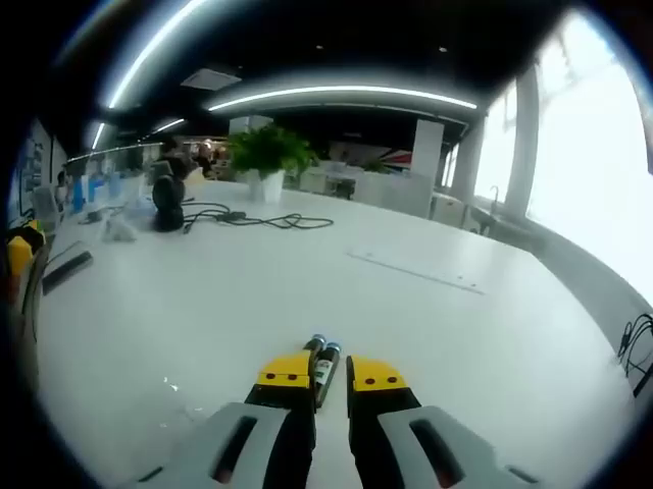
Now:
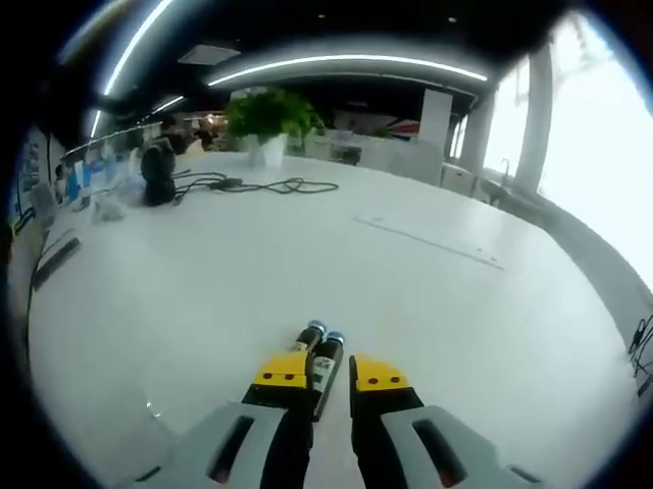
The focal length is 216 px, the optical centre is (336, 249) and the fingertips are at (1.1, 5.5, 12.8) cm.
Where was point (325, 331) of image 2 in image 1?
[325, 342]
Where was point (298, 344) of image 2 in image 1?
[304, 351]
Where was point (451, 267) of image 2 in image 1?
[441, 296]
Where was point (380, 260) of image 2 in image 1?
[371, 289]
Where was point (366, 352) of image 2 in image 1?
[362, 355]
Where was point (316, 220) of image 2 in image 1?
[314, 254]
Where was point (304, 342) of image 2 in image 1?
[308, 349]
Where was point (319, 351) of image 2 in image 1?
[322, 356]
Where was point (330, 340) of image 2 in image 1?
[328, 349]
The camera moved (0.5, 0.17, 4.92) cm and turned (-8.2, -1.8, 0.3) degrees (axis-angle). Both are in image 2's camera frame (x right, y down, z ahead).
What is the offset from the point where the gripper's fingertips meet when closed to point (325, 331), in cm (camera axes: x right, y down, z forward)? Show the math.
In image 1: (325, 342)
Lens distortion: too large to triangulate
Depth ≈ 15.6 cm
Right of the camera ≈ -0.8 cm
Down from the camera ≈ 6.3 cm
Offset = (right, down, depth) - fingertips = (-0.8, 6.3, 15.6) - (1.1, 5.5, 12.8) = (-1.9, 0.8, 2.8) cm
Between the fingers? no
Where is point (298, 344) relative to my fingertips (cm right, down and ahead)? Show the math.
In image 1: (304, 351)
Lens distortion: too large to triangulate
Depth ≈ 13.6 cm
Right of the camera ≈ -2.6 cm
Down from the camera ≈ 6.5 cm
Offset = (right, down, depth) - fingertips = (-2.6, 6.5, 13.6) - (1.1, 5.5, 12.8) = (-3.7, 1.0, 0.8) cm
Between the fingers? maybe
